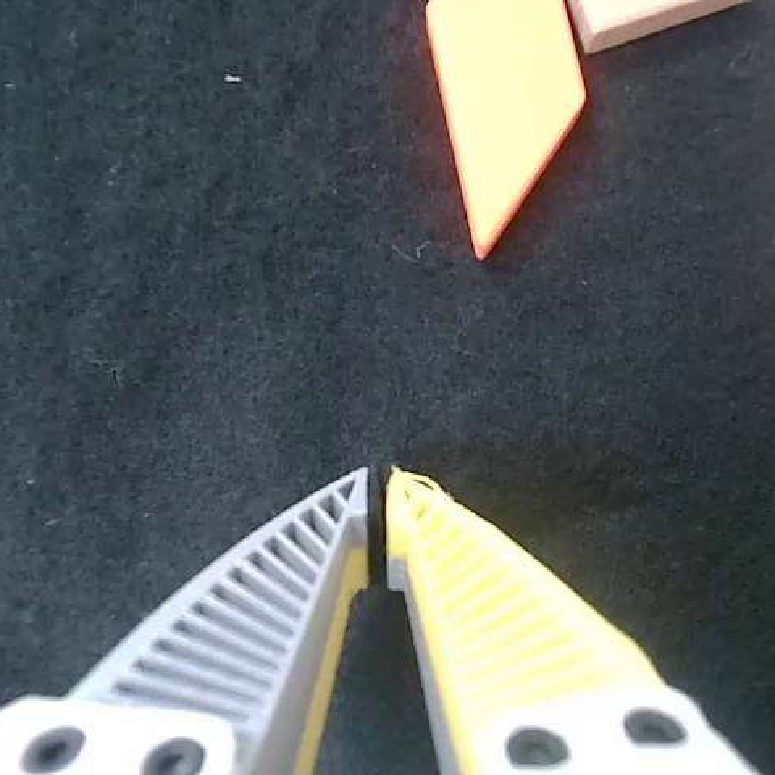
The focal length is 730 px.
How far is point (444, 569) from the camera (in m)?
0.102
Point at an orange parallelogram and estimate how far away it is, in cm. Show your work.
Pixel: (504, 107)
Endpoints: (449, 130), (585, 102)
Apparent size = √((585 − 449)² + (130 − 102)²) = 139 px
Physical size ≈ 2.4 cm
Distance = focal length × physical size / apparent size = 730 × 2.4 / 139 = 12.6 cm
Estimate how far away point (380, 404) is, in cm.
13.4
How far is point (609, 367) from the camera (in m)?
0.132
